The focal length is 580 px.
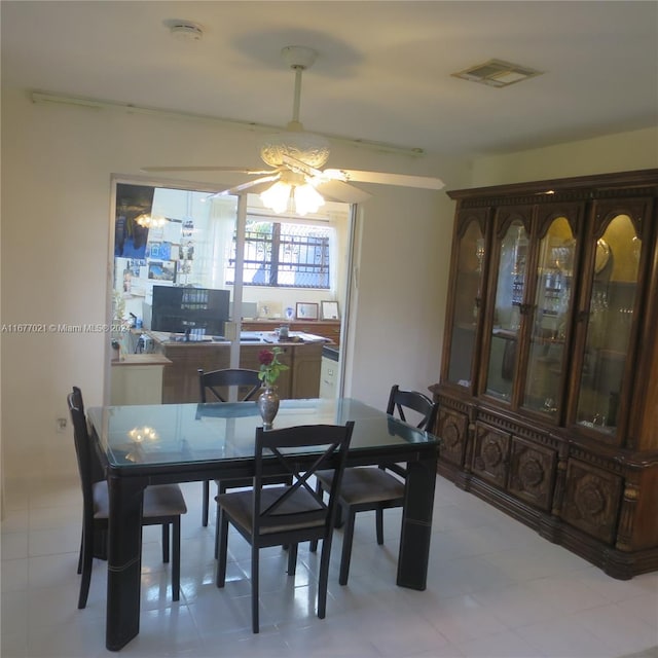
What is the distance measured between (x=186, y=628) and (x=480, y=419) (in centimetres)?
244

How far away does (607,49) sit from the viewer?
7.69ft

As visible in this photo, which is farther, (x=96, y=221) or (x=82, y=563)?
(x=96, y=221)

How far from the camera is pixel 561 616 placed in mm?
2764

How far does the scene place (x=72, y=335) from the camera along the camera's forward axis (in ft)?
12.9

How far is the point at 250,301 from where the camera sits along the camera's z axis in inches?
335

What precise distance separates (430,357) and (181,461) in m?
3.03

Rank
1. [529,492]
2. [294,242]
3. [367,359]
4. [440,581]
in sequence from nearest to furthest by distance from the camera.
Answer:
1. [440,581]
2. [529,492]
3. [367,359]
4. [294,242]

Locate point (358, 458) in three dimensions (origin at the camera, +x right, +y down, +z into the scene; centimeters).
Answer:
(14, 60, 273)

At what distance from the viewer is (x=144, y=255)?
418 centimetres

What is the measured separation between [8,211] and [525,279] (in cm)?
334

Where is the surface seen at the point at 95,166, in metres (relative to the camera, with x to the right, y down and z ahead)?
(-1.54, -1.07, 3.84)

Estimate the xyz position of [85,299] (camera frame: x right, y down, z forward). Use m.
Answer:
(-1.64, -0.20, 3.93)

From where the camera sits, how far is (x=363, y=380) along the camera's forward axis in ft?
15.8

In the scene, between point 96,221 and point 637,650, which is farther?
point 96,221

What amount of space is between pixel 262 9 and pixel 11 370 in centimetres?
285

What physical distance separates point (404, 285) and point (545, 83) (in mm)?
2245

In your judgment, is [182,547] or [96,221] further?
[96,221]

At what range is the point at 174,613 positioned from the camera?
2570 mm

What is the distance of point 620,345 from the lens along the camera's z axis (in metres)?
3.28

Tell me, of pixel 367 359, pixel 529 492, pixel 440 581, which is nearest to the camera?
pixel 440 581

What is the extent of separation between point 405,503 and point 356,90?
215cm

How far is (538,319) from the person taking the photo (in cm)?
380
